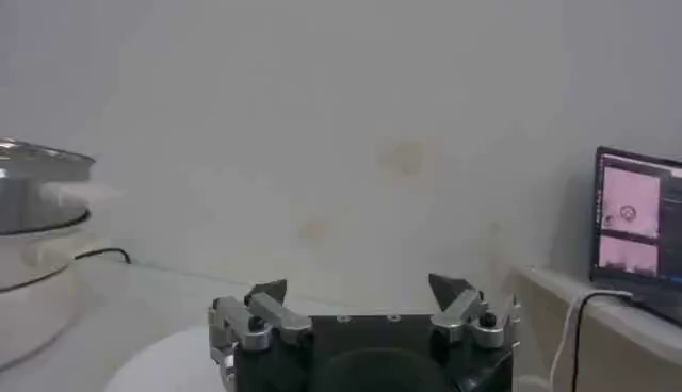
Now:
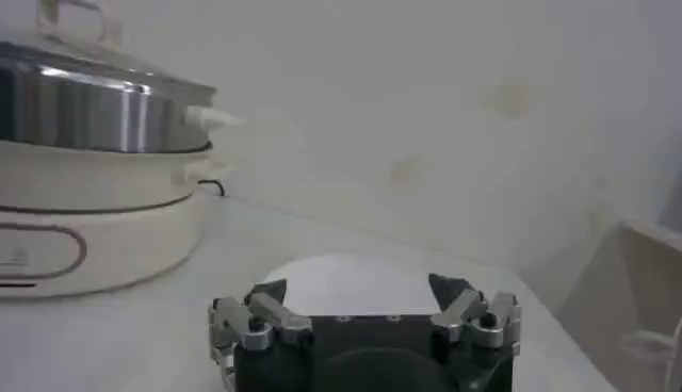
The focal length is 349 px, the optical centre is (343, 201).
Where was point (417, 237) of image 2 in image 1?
[329, 293]
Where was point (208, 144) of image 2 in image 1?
[84, 215]
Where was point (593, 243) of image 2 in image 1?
[492, 289]
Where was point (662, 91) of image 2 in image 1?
[528, 151]
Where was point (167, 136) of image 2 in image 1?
[25, 215]
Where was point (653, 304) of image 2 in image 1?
[551, 343]
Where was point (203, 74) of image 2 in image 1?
[109, 139]
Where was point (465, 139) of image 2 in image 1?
[366, 197]
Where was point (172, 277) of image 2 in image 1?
[28, 363]
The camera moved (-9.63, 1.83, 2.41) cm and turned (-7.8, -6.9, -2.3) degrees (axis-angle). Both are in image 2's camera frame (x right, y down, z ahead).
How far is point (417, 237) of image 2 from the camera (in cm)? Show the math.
In image 1: (329, 293)
Lens distortion: small
Corrected for the turn = (329, 293) rotated by (7.8, 6.9, 2.3) degrees = (368, 244)
Parallax in x = 368 - 417 = -49 px
Pixels from centre = 368 - 343 = 25 px
Depth = (focal length × move right - pixels from centre × move ahead) / parallax = (349 × (-9.63) - 25 × 2.41) / (-49) = (-3360.87 - 60.25) / (-49) = -3421.12 / (-49) = 69.8 cm
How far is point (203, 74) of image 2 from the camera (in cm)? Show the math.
In image 1: (109, 139)
Lens distortion: small
Corrected for the turn = (109, 139) rotated by (7.8, 6.9, 2.3) degrees = (162, 86)
Parallax in x = 162 - 203 = -41 px
Pixels from centre = 162 - 343 = -181 px
Depth = (focal length × move right - pixels from centre × move ahead) / parallax = (349 × (-9.63) - (-181) × 2.41) / (-41) = (-3360.87 - (-436.21)) / (-41) = -2924.66 / (-41) = 71.3 cm
